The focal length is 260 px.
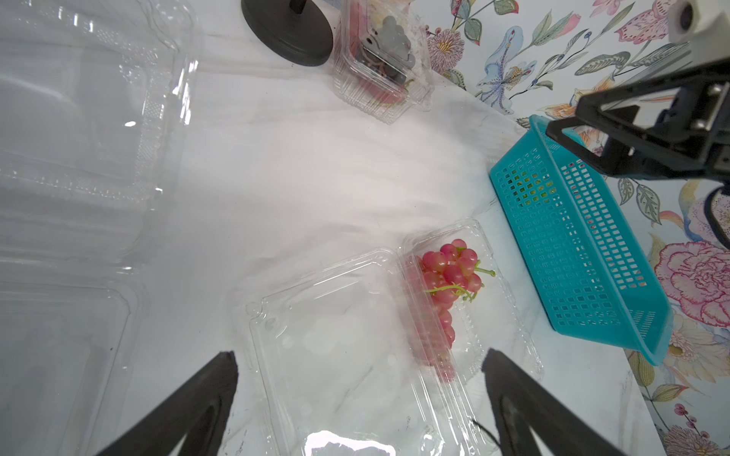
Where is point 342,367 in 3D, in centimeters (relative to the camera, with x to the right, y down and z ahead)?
(-1.6, 11.1, 20.9)

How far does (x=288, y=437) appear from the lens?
17.4cm

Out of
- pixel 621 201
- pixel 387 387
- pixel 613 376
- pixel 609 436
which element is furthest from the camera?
pixel 621 201

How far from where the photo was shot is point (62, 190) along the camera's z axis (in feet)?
0.509

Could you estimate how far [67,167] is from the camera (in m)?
0.160

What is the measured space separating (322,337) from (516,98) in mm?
680

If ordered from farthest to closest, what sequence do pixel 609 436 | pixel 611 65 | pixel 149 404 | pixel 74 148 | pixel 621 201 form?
pixel 621 201 > pixel 611 65 > pixel 609 436 > pixel 74 148 > pixel 149 404

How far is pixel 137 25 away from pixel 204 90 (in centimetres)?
6.9

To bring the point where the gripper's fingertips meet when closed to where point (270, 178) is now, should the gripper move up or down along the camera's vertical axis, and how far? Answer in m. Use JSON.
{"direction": "up", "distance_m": 0.088}

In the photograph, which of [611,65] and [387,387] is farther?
[611,65]

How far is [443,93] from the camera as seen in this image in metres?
0.493

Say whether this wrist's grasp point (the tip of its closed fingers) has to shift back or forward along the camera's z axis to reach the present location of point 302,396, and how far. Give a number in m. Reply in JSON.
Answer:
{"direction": "forward", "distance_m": 0.091}

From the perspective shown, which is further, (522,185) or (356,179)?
(522,185)

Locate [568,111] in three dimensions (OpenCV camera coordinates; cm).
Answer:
(54.7, -27.3, 67.5)

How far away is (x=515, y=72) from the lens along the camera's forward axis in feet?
1.792

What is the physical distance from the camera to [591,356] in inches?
17.56

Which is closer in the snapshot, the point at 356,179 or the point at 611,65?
the point at 356,179

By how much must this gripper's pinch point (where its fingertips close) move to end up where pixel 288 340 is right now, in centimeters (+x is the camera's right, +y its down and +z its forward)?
(-5.6, 3.4, 9.9)

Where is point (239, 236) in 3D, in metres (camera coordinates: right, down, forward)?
(-0.096, 0.011, 0.201)

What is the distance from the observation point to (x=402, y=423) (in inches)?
8.68

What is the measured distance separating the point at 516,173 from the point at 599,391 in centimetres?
36.4

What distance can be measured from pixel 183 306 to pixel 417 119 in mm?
377

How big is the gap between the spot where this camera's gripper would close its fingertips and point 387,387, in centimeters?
15.6

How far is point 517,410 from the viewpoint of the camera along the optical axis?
0.253 ft

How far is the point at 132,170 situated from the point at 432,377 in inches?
11.81

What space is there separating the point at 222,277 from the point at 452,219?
0.294m

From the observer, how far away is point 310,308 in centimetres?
21.2
